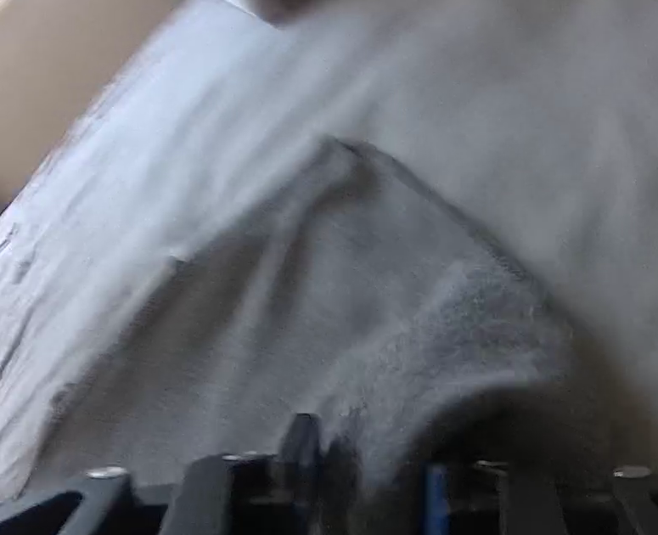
Prompt: Let me know the depth of point [530, 503].
Response: roughly 0.080 meters

Prompt: Is point [186, 64] more in the foreground than point [607, 251]?
Response: nope

Prompt: How far does point [3, 104] lie from the point of view of this shot?
Response: roughly 2.203 meters

Prompt: is point [211, 153] nearer to camera compared to point [131, 149]
Response: yep

Prompt: How far from point [530, 503] is point [186, 64]?
Response: roughly 0.832 meters

Prompt: I need the actual distance from point [131, 149] to point [308, 402], not the on-screen one.
Response: roughly 0.595 meters

Prompt: Where along the depth axis is point [308, 402], counting from the camera?
Response: roughly 0.216 meters

Prompt: For the log: distance between point [3, 104] and point [607, 251]?
Response: roughly 2.530 meters

